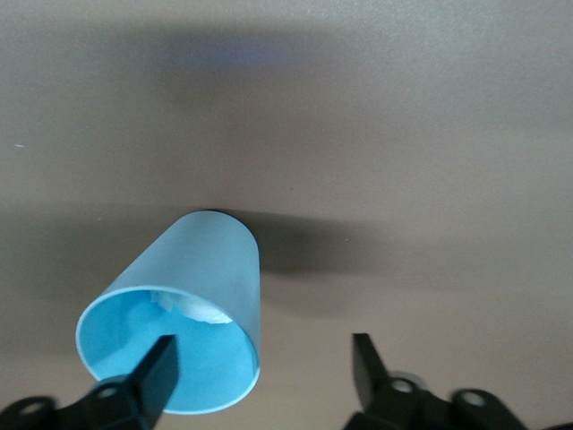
camera to pixel 460,392 distance pls
Report lengths in cm. Number only.
10.3
How far from the camera would you say pixel 152,351 is (cm)? Number only.
13.5
How far away from the viewer does pixel 164,118 sit (cm)? Number only.
18.0
Which of the two, pixel 552,119 or pixel 124,384, is further from the camera?
pixel 552,119
Tell me the distance between pixel 152,351 and pixel 305,132. Report lengths in cm. Number only.
12.3
Camera-to-pixel 305,132 range (cm)? Number only.
17.9
How far is pixel 431,197 from me, looking through this camera (cm)? Number only.
19.2
